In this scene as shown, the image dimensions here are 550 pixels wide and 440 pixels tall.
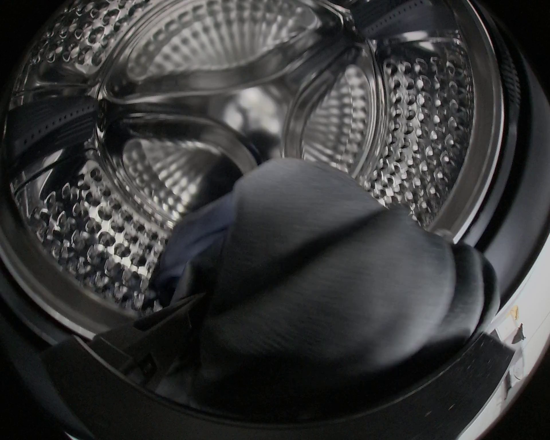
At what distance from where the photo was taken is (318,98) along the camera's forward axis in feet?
0.57

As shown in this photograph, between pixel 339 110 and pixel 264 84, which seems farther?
pixel 339 110

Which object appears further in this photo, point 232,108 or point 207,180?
point 207,180

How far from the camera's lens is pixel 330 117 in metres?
0.20

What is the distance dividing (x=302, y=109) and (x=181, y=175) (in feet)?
0.67

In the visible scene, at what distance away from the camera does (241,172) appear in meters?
0.21

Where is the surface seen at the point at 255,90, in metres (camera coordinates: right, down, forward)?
(-0.023, -0.160, 0.148)

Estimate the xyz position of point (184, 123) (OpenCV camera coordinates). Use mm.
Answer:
(-120, -128, 159)

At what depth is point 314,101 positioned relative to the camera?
173 millimetres

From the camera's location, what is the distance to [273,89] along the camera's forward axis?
151 millimetres

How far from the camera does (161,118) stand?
0.15 meters

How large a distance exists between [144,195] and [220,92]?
0.20 meters

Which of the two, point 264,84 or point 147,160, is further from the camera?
point 147,160

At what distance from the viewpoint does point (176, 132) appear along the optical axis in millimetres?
165

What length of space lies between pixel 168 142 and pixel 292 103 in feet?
0.60

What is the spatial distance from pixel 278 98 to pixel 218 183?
0.496 ft

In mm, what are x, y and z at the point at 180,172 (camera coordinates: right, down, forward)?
(-147, -74, 205)

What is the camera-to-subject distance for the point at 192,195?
0.757 feet

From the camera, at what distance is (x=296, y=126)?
18.8 centimetres

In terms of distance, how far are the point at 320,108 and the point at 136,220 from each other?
34.0cm
